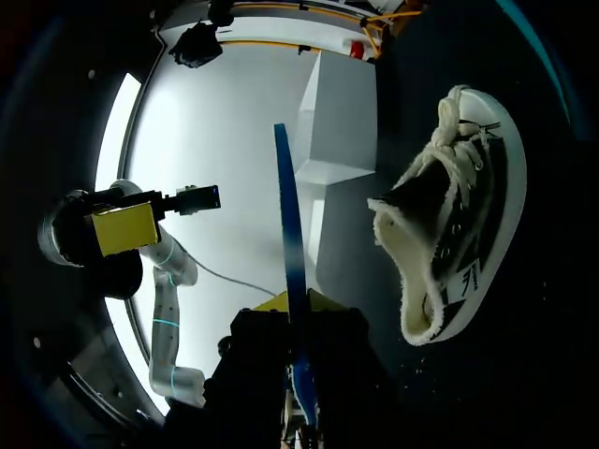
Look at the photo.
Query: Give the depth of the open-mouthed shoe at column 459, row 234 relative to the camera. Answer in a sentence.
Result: The estimated depth of the open-mouthed shoe at column 459, row 234 from the camera is 10.0 centimeters.
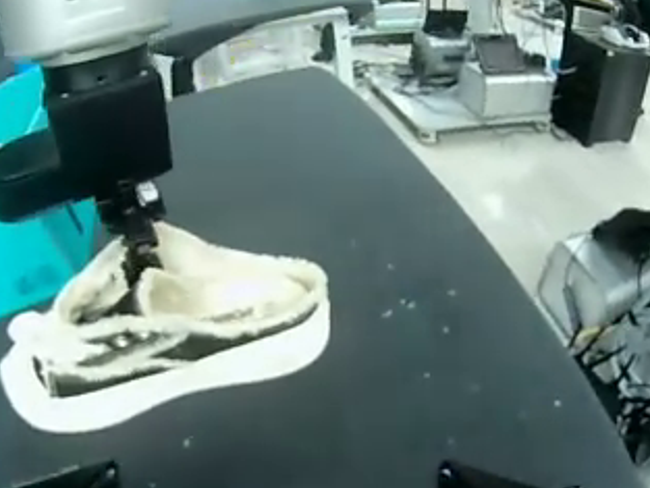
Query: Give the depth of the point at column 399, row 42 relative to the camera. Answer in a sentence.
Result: The estimated depth of the point at column 399, row 42 from the camera is 306.2 centimeters.
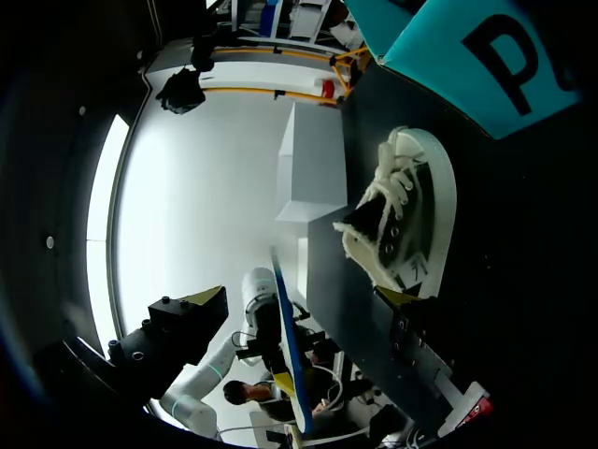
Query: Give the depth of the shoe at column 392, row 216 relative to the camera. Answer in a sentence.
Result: The estimated depth of the shoe at column 392, row 216 from the camera is 18.0 centimeters.
